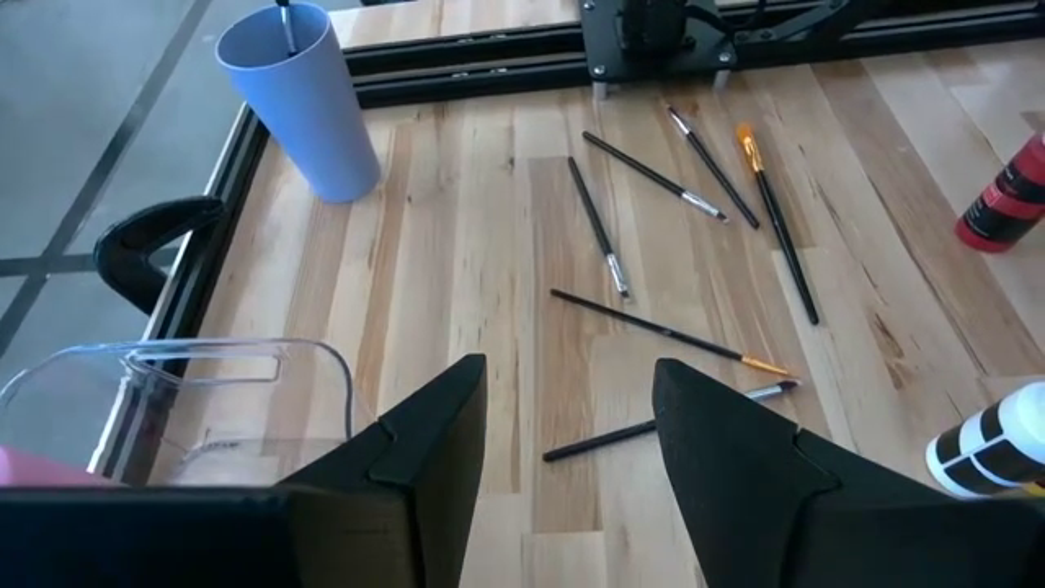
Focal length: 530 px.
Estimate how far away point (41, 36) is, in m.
2.508
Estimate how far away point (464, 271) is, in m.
0.383
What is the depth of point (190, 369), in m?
0.361
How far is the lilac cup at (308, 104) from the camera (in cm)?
36.4
